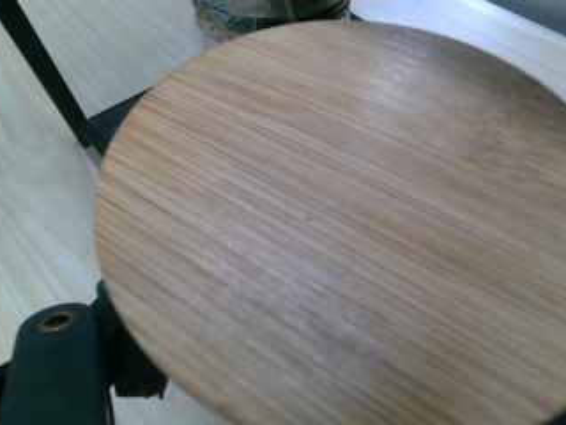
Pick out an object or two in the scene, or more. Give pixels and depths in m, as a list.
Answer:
- round bamboo lid (359, 220): 0.065 m

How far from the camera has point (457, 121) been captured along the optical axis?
7.4 cm

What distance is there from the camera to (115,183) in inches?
2.84

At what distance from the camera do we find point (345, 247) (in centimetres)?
6.3

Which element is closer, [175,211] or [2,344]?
[175,211]

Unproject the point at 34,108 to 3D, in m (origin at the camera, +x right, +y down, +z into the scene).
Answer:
(-0.157, -0.066, 0.246)

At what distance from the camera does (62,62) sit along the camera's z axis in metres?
0.271

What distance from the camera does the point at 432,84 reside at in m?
0.079

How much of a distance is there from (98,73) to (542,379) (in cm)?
29.2

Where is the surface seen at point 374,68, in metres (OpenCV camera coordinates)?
(0.020, -0.031, 0.082)

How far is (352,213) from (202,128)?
0.114 ft

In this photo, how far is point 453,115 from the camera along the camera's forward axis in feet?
0.244

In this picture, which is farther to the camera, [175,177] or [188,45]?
[188,45]

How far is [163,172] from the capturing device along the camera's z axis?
0.072 meters

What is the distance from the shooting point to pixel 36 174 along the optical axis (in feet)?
0.709

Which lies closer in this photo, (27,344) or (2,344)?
(27,344)
